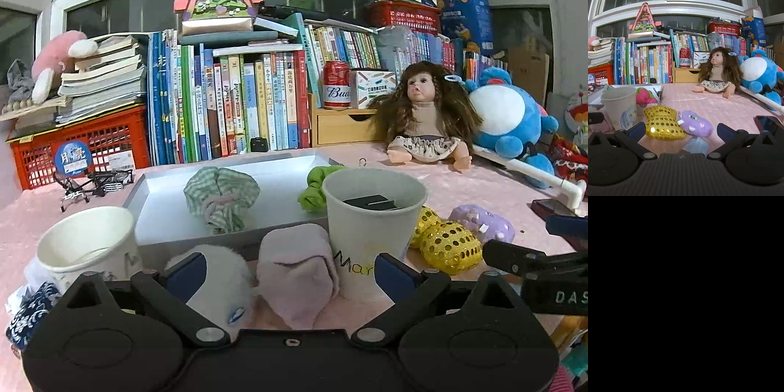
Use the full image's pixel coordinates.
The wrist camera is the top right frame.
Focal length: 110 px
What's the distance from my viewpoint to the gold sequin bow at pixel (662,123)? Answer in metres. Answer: 0.20 m, roughly.
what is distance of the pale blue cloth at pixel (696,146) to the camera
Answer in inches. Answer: About 7 in.
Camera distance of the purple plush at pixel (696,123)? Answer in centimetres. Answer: Approximately 20 cm.
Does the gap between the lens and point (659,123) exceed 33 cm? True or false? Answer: false
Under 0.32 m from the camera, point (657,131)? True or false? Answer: true
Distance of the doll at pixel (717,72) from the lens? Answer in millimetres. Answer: That's 488 mm.
